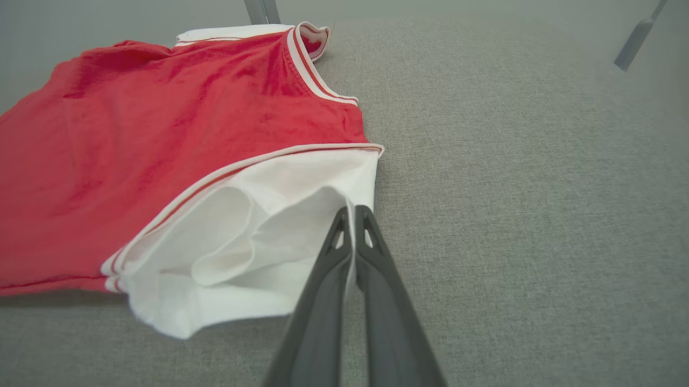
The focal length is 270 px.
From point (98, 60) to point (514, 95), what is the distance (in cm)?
40.6

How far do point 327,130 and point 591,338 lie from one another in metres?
0.20

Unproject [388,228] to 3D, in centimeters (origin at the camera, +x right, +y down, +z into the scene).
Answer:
(2.8, 2.2, 16.3)

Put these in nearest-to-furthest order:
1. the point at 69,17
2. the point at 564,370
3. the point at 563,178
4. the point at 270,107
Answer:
the point at 564,370 → the point at 563,178 → the point at 270,107 → the point at 69,17

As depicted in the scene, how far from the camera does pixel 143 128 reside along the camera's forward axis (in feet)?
0.71

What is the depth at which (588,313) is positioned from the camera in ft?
0.44

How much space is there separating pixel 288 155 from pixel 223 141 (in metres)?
0.06

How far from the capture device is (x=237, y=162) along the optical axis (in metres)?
0.18

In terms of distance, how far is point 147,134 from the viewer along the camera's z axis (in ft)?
0.70

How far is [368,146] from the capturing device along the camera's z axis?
0.18 m

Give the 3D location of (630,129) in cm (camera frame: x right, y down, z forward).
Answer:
(23.1, -5.1, 20.3)

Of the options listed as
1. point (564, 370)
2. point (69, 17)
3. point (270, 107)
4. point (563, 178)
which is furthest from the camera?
point (69, 17)

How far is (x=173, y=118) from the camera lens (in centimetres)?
22.0

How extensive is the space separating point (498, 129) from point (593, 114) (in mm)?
92

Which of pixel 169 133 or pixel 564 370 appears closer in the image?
pixel 564 370

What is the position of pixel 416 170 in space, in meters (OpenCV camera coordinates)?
(0.051, -0.016, 0.186)

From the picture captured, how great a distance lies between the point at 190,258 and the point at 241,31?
0.26 meters

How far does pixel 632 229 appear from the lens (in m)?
0.15

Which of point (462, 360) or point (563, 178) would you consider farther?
point (563, 178)

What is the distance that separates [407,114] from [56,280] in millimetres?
261

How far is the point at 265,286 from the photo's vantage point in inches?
5.22

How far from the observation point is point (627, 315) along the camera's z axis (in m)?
0.13

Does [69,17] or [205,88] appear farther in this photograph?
[69,17]
